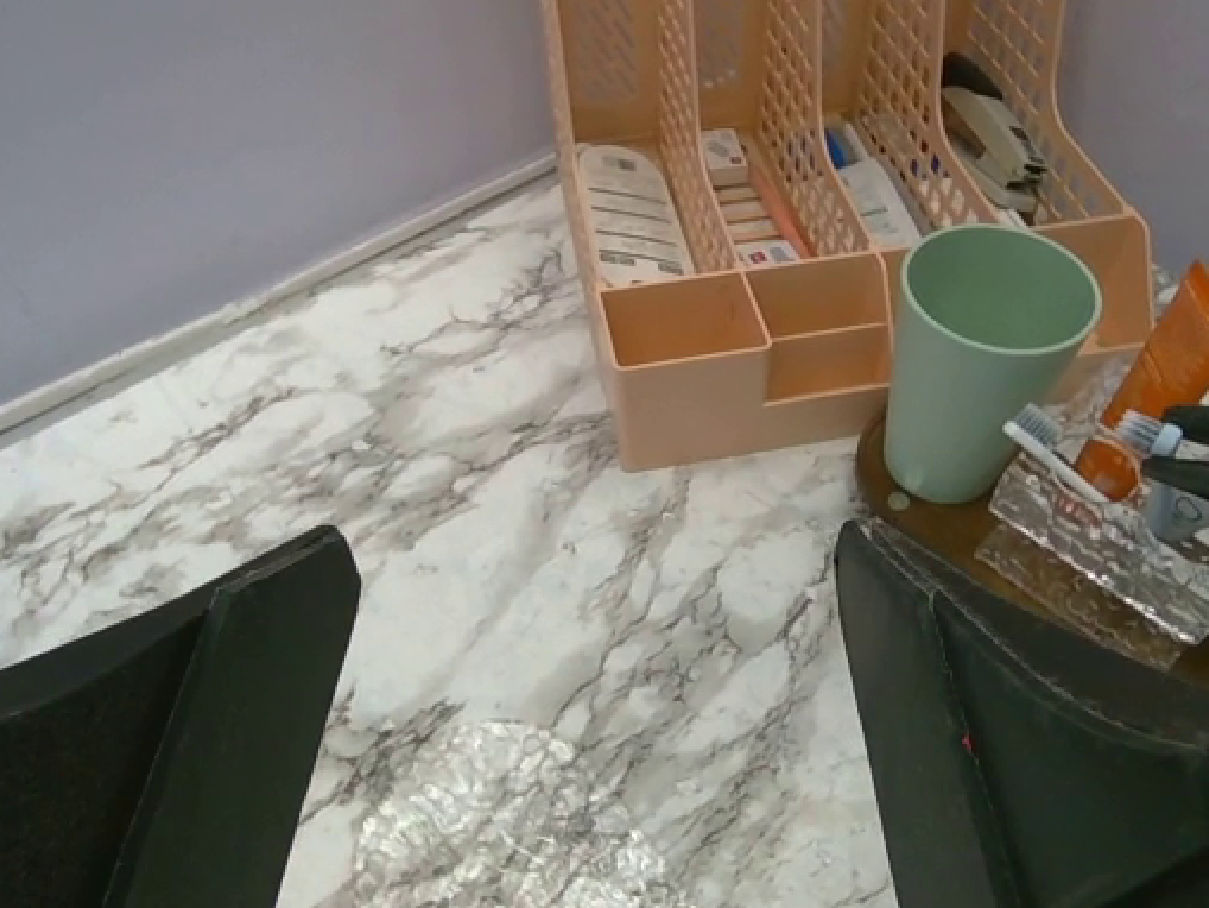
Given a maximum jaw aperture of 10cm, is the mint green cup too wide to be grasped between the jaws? No
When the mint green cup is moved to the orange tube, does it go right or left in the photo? Right
